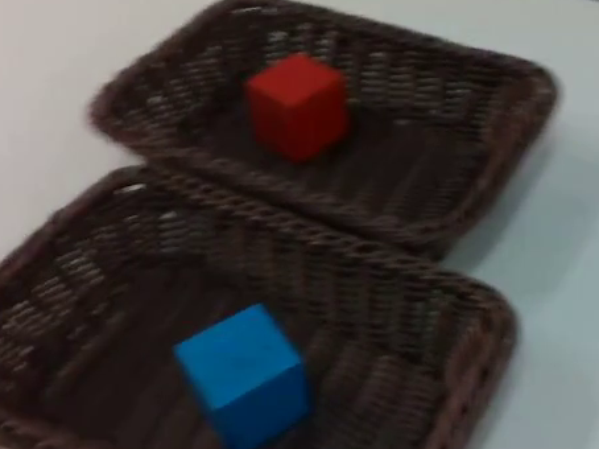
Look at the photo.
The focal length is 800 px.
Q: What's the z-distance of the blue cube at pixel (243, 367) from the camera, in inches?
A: 16.0 inches
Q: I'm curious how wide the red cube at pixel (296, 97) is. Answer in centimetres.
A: 7.0 centimetres
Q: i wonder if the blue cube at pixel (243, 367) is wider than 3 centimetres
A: yes
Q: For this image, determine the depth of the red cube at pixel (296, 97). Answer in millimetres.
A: 556 millimetres
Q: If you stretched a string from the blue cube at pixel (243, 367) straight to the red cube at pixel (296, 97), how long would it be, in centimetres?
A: 22.9 centimetres
